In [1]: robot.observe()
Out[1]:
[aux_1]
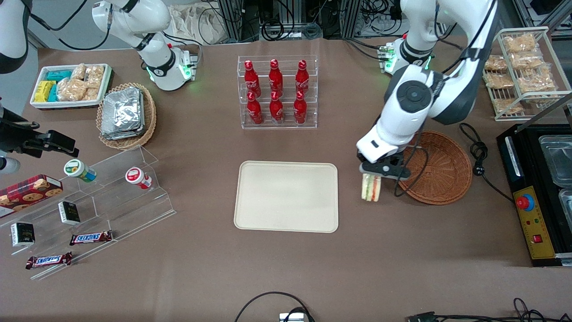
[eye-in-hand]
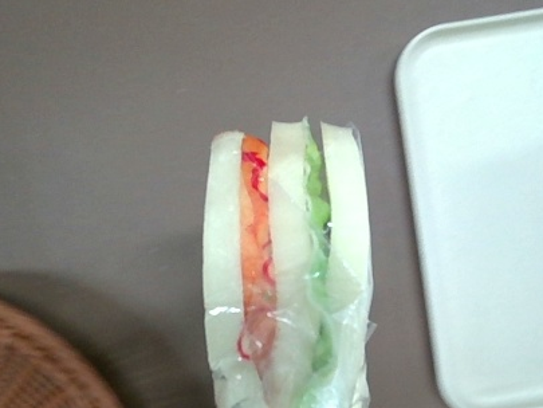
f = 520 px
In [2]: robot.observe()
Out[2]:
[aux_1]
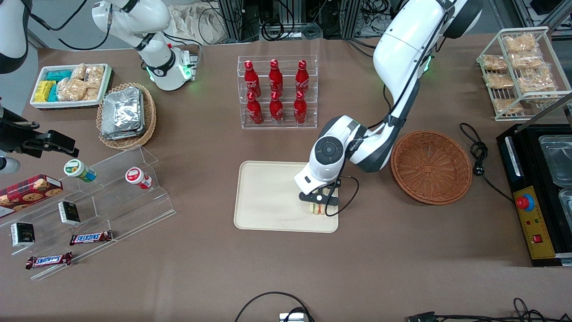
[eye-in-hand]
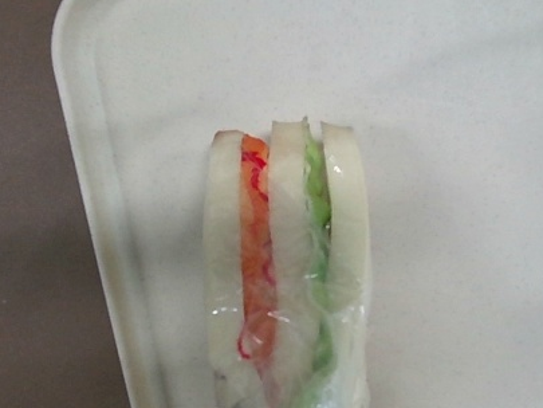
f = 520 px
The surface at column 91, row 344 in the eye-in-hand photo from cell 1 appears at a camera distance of 14.8 inches.
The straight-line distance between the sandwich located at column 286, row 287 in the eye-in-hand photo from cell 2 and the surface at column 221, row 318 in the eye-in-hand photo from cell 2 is 0.8 inches.
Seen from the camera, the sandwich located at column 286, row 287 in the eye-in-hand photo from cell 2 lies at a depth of 5.6 inches.
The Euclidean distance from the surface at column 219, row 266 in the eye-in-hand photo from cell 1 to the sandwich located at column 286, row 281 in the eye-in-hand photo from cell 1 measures 0.8 inches.
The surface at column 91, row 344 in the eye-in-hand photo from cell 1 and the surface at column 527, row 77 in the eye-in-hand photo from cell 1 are 13.8 inches apart.
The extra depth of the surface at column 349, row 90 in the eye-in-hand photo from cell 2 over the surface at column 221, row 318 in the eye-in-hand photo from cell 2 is 2.4 inches.
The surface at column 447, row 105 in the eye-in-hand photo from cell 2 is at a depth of 7.7 inches.
